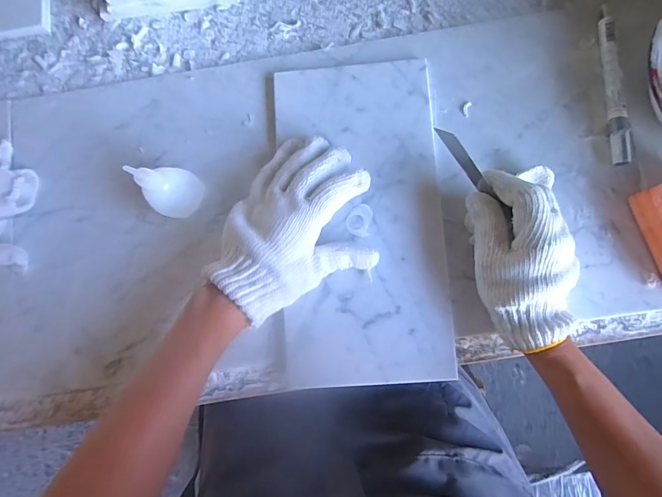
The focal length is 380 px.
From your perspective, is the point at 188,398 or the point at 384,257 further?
the point at 384,257

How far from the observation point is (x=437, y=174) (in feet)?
1.143

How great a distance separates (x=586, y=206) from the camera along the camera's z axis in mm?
336

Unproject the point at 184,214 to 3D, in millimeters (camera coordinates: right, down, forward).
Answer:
(-136, -31, 365)

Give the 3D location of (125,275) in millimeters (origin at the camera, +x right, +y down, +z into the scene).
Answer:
(-201, 27, 388)

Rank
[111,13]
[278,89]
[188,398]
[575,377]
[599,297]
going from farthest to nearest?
[111,13] > [278,89] > [599,297] > [188,398] > [575,377]

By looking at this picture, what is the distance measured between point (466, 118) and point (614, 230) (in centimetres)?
17.2

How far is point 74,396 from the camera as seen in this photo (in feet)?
1.271

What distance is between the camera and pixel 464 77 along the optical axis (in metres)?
0.365

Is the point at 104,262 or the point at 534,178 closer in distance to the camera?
the point at 534,178

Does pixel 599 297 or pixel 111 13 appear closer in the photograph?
pixel 599 297

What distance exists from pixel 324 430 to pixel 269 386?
8.1 centimetres

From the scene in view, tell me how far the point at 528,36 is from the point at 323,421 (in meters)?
0.449

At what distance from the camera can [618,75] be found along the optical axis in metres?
0.337

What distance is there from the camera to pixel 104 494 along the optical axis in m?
0.257

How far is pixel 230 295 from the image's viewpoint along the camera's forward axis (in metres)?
0.290

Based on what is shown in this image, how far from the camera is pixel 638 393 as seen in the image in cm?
103.0

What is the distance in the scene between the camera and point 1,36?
0.452 metres

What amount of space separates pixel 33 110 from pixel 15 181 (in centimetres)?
9.1

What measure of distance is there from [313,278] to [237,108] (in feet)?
0.658

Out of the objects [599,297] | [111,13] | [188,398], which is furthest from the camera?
[111,13]

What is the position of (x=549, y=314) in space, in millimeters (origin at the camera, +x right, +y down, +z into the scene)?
(170, 51, 281)

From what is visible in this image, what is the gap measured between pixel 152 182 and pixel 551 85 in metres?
0.380
